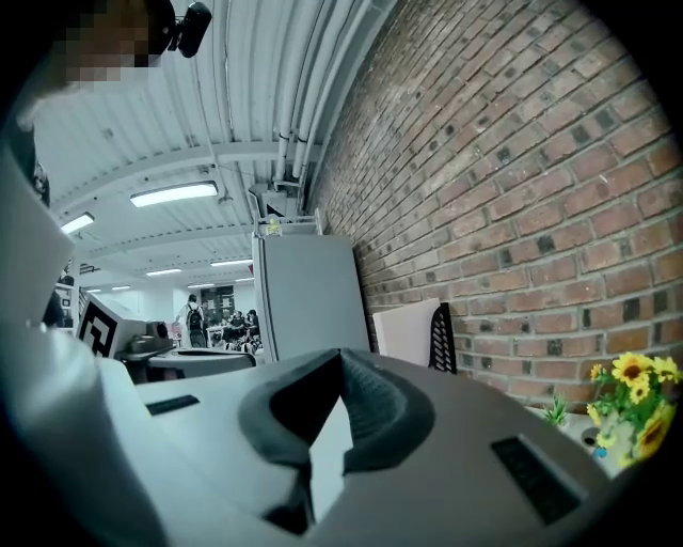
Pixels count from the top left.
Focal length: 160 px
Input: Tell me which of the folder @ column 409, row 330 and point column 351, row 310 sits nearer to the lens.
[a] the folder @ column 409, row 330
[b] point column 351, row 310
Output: [a] the folder @ column 409, row 330
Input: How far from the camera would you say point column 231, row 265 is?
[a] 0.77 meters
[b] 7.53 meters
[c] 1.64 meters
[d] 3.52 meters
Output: [d] 3.52 meters
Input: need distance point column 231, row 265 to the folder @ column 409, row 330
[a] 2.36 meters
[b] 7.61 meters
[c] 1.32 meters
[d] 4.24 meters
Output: [d] 4.24 meters
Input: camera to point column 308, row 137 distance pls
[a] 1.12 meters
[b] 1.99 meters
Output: [a] 1.12 meters
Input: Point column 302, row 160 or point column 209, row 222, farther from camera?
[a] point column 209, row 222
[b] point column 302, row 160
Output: [a] point column 209, row 222
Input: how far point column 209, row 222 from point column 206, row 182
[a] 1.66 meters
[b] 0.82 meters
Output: [a] 1.66 meters
